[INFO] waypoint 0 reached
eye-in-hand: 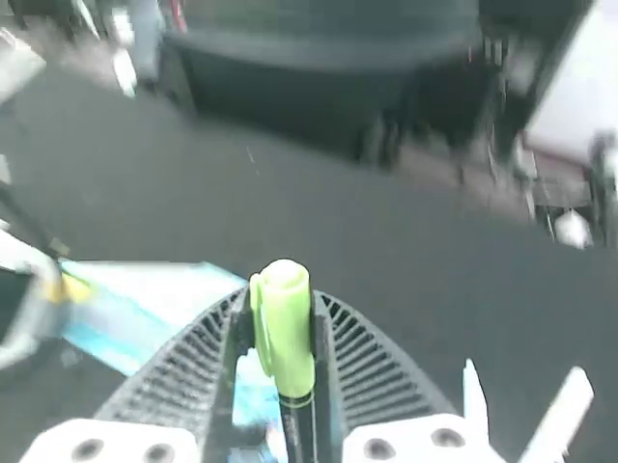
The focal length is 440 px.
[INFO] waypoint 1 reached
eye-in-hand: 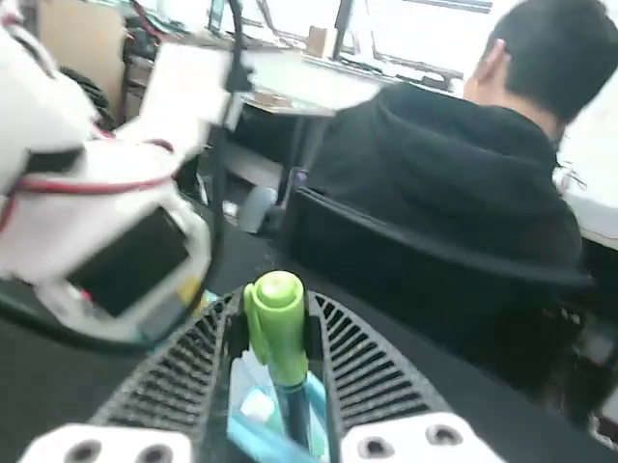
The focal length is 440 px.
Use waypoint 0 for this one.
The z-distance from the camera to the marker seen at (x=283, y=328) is 0.118 m.
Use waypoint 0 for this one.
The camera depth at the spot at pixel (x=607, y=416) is 0.358 m.
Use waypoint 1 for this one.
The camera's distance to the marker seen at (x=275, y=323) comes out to 0.117 m.
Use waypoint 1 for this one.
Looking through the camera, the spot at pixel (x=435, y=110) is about 0.625 m away.
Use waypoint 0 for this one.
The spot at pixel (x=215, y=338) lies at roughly 0.105 m from the camera.
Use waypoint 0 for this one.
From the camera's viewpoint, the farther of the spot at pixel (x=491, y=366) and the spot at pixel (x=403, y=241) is the spot at pixel (x=403, y=241).
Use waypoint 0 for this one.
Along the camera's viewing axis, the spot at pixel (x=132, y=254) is 0.435 m out.
